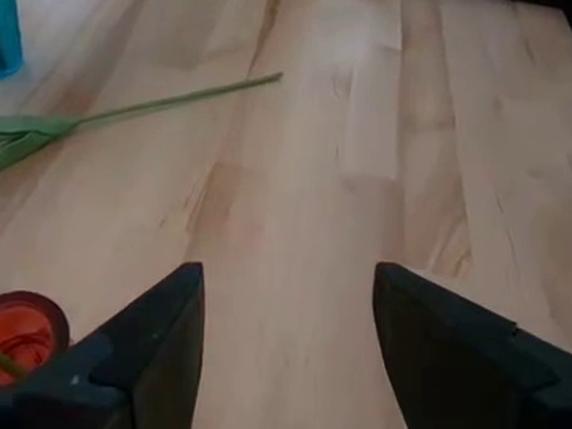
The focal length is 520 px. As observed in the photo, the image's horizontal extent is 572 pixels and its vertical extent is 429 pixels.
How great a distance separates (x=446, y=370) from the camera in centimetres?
7.8

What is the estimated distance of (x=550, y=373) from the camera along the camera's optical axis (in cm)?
6.5

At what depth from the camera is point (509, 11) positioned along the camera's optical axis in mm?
608

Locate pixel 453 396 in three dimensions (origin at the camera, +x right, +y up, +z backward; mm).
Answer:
(24, -26, -77)

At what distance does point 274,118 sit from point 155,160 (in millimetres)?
108

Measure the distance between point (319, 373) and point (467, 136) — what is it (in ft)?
0.841

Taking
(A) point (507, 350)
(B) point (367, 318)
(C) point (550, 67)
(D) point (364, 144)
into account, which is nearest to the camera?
(A) point (507, 350)

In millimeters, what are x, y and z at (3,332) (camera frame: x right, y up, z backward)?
(-94, -40, -166)

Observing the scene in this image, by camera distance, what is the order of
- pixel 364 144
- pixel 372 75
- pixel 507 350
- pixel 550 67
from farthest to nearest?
pixel 550 67 → pixel 372 75 → pixel 364 144 → pixel 507 350

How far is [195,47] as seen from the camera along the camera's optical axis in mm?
474

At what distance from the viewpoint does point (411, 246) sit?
1.169 ft

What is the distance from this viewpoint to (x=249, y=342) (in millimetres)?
292

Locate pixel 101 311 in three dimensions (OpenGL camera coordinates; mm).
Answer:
(-106, -56, -289)

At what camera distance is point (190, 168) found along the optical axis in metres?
0.372

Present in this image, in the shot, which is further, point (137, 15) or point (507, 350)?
point (137, 15)

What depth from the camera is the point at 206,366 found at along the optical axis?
0.915 feet

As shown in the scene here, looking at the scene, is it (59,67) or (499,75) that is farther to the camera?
(499,75)

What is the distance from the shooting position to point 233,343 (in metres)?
0.290

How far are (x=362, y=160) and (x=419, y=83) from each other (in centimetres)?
13.1

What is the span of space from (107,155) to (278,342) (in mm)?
185

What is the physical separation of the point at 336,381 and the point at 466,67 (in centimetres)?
36.1

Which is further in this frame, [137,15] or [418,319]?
[137,15]
